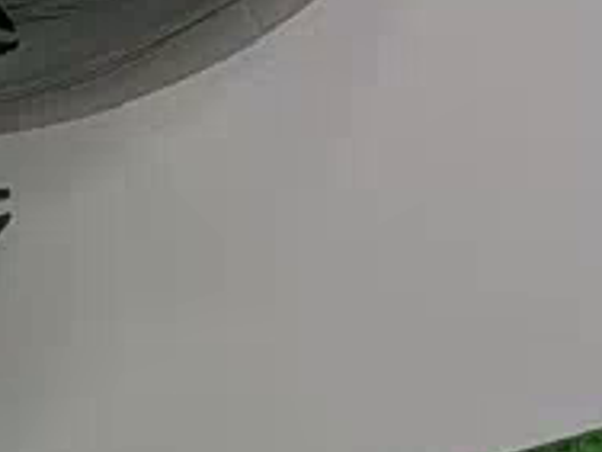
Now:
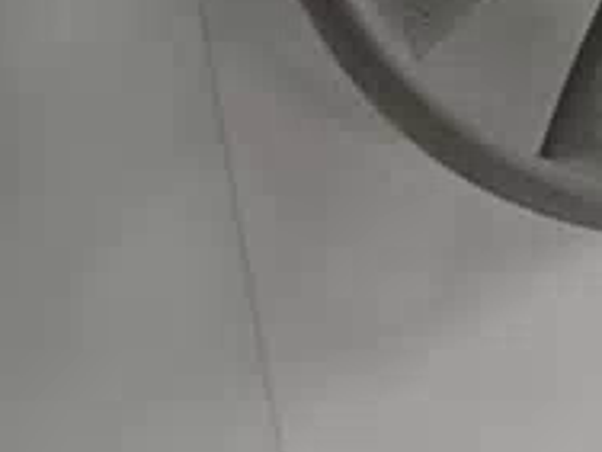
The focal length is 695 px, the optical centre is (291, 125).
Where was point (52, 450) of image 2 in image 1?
out of view
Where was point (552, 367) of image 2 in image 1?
[35, 291]
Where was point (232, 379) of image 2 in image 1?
out of view
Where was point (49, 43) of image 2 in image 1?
out of view
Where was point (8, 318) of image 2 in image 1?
out of view
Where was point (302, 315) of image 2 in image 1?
out of view
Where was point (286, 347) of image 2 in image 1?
out of view
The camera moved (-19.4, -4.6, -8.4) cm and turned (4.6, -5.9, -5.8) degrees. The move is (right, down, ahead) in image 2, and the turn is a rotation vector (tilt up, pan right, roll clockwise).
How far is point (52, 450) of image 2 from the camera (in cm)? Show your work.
In image 1: out of view, so can't triangulate
Estimated depth: about 35.1 cm
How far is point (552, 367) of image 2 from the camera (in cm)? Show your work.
In image 1: (35, 291)
Lens distortion: small
With the camera's turn undone = (35, 291) rotated by (-4.6, 5.9, 5.8) degrees = (91, 322)
Shift in x = 91 - 552 = -461 px
Pixels from centre = 91 - 291 = -200 px
Depth = (focal length * move right - pixels from centre * move ahead) / shift = (695 * (-19.4) - (-200) * (-8.4)) / (-461) = (-13483 - 1680) / (-461) = -15163 / (-461) = 32.9 cm
